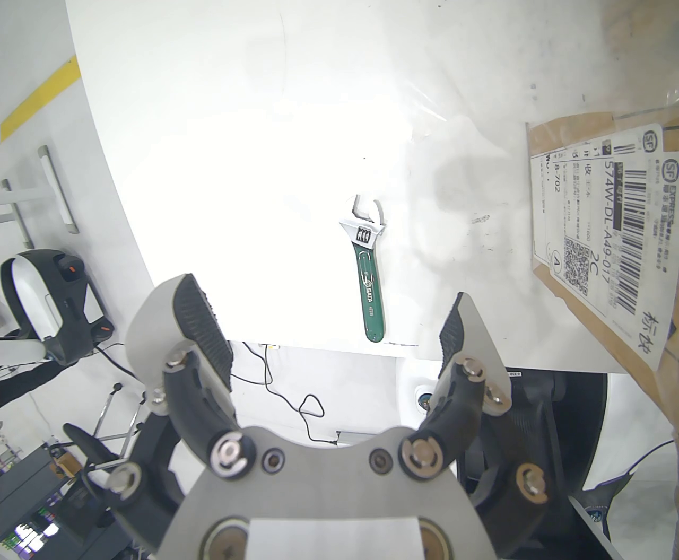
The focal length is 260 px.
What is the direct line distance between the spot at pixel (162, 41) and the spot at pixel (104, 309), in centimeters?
Estimated: 191.5 cm.
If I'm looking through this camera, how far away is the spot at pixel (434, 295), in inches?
The camera is 9.7 in from the spot at pixel (434, 295).
